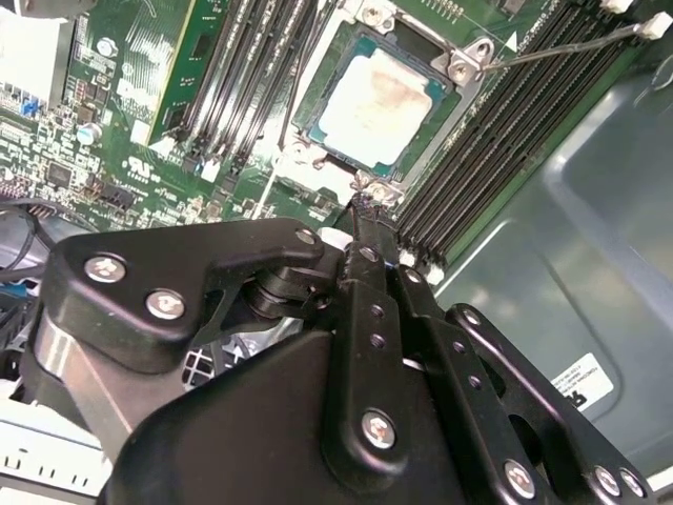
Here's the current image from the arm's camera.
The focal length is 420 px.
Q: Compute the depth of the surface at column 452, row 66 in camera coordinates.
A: 18.5 centimetres
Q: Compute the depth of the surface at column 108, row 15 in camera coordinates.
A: 18.0 centimetres
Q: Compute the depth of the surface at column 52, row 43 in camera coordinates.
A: 18.0 centimetres
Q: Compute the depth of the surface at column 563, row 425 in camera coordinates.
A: 9.1 centimetres
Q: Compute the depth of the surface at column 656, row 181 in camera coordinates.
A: 15.8 centimetres
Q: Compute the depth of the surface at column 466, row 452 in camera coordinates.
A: 7.1 centimetres
